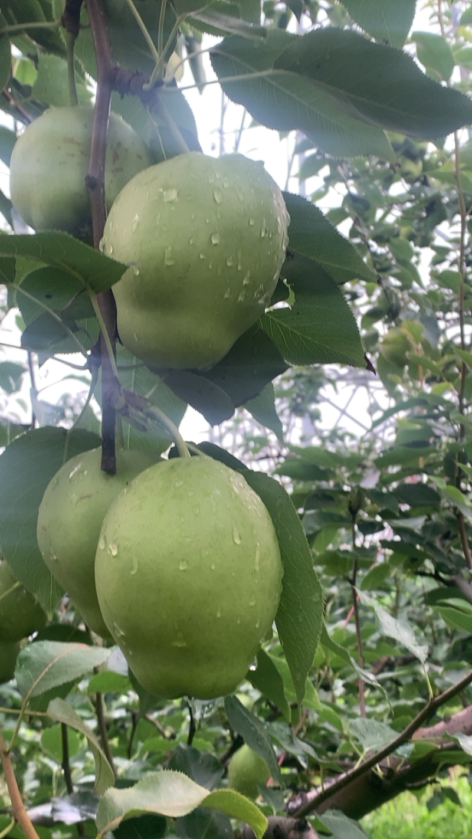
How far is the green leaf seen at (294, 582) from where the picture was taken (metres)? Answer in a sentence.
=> In camera coordinates, the green leaf seen at (294, 582) has a depth of 0.416 metres.
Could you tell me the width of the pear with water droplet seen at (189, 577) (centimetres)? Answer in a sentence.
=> Side to side, the width of the pear with water droplet seen at (189, 577) is about 7.3 centimetres.
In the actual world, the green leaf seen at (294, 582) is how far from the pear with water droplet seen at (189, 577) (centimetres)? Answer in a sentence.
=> Measured in 3D, the distance from the green leaf seen at (294, 582) to the pear with water droplet seen at (189, 577) is 9.3 centimetres.
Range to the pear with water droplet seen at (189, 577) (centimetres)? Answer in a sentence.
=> From the lens, the pear with water droplet seen at (189, 577) is about 33.6 centimetres away.
